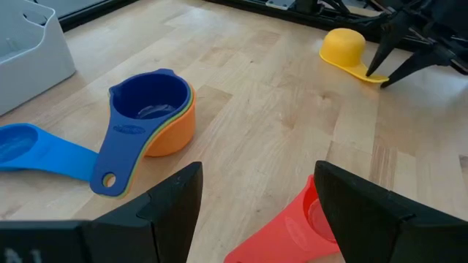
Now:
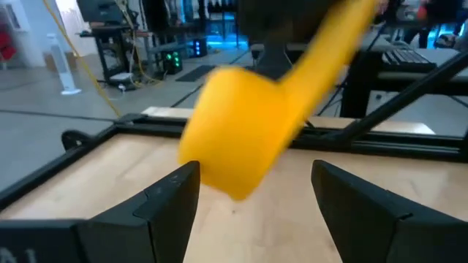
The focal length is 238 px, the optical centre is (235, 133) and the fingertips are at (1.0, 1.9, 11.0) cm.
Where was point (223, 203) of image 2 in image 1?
[243, 53]
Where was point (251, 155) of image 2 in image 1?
out of view
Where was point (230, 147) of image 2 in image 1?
out of view
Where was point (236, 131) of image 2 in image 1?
out of view
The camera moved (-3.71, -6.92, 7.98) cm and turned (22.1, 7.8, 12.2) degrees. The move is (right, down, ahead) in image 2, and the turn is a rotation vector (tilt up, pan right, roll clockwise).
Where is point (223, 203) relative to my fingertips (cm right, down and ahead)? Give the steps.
In image 1: (243, 53)
Lens distortion: small
Corrected for the turn = (243, 53) rotated by (-22.1, -7.8, -12.2) degrees = (204, 150)
Shift in y = 150 − 203 = -53 px
Pixels from centre = 150 − 133 = 17 px
Depth = (focal length × move down − pixels from centre × move ahead) ÷ shift = (238 × (-6.92) − 17 × 7.98) ÷ (-53) = (-1646.96 − 135.66) ÷ (-53) = -1782.62 ÷ (-53) = 33.6 cm
Right of the camera = (x − centre x) × depth ÷ focal length = (223 − 235) × 33.6 ÷ 238 = -1.7 cm
Down from the camera = (y − centre y) × depth ÷ focal length = (203 − 133) × 33.6 ÷ 238 = 9.9 cm
Offset = (right, down, depth) − fingertips = (-1.7, 9.9, 33.6) − (1.0, 1.9, 11.0) = (-2.7, 8.0, 22.6) cm
Would closing now pinch that exact spot? no
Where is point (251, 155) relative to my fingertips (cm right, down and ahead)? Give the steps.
In image 1: out of view, so can't triangulate
Depth ≈ 11.7 cm
Right of the camera = (x − centre x) × depth ÷ focal length = (251 − 235) × 11.7 ÷ 238 = 0.8 cm
Down from the camera = (y − centre y) × depth ÷ focal length = (155 − 133) × 11.7 ÷ 238 = 1.1 cm
Offset = (right, down, depth) − fingertips = (0.8, 1.1, 11.7) − (1.0, 1.9, 11.0) = (-0.2, -0.8, 0.7) cm
Would closing now pinch that exact spot? maybe
